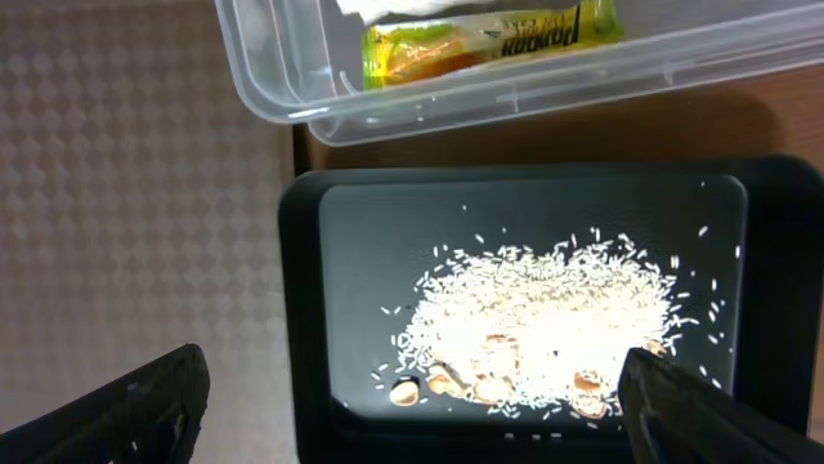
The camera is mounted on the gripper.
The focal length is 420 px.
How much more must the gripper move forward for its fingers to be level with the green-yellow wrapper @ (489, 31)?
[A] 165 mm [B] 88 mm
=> A
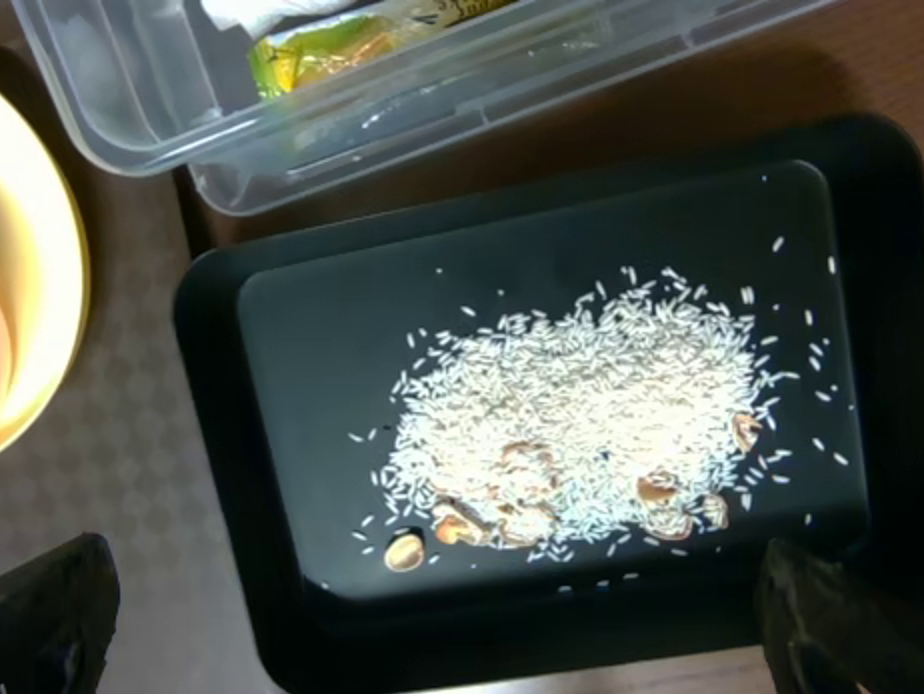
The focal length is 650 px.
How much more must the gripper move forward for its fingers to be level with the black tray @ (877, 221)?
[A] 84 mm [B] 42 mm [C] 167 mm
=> C
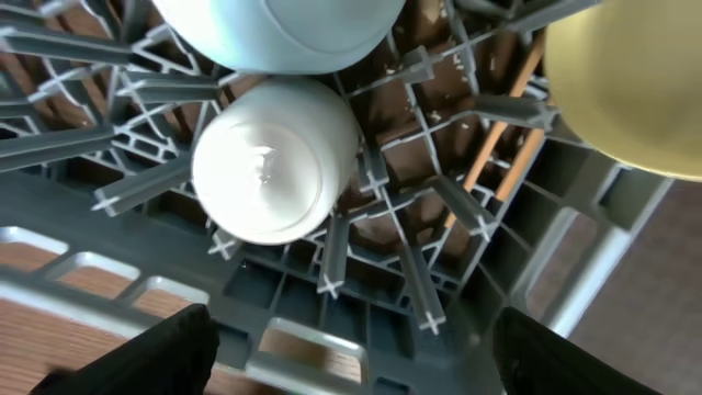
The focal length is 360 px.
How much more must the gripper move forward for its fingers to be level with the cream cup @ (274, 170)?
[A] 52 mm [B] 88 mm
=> A
